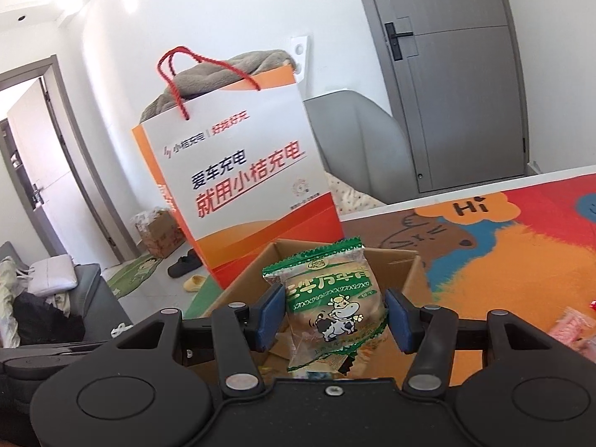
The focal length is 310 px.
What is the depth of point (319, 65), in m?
1.673
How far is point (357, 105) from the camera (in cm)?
89.9
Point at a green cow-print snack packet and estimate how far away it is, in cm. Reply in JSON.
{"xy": [335, 308], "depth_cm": 12.3}
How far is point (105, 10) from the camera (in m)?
1.490
